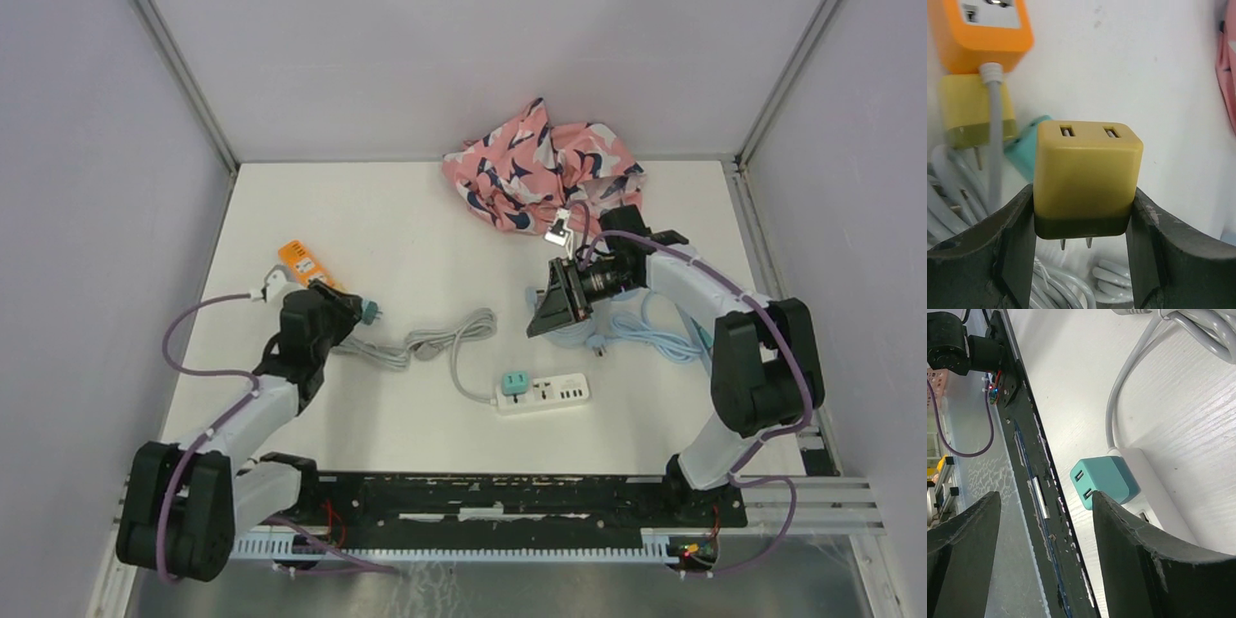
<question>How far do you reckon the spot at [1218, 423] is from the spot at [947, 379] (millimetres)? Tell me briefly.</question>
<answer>It comes to 900 millimeters.</answer>
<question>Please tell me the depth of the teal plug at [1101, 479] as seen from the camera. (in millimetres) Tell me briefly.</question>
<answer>About 231 millimeters.</answer>
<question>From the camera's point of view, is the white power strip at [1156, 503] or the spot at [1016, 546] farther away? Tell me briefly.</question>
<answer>The spot at [1016, 546], I'd say.</answer>
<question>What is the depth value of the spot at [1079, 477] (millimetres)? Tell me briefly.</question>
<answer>Roughly 239 millimeters.</answer>
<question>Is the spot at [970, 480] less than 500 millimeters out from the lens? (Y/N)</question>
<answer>N</answer>
